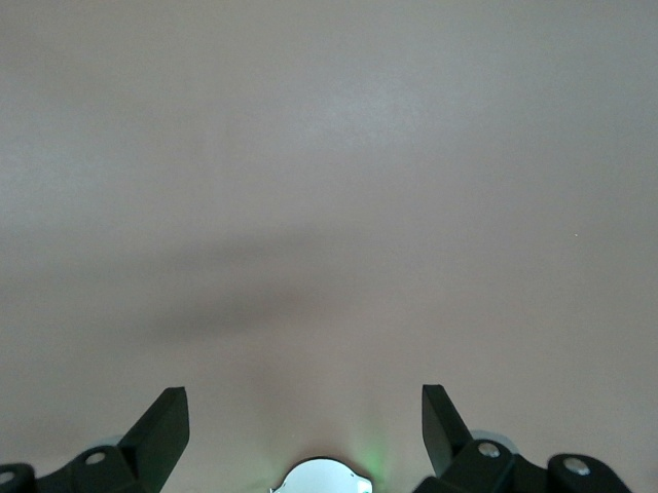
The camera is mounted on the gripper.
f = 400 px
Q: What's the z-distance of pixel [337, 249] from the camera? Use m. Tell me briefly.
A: In camera coordinates, pixel [337, 249] has a depth of 0.638 metres.
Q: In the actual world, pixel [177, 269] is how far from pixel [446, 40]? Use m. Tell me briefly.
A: The distance of pixel [177, 269] from pixel [446, 40] is about 0.540 metres.
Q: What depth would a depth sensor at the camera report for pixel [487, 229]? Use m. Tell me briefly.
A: The z-distance from the camera to pixel [487, 229] is 0.635 metres.
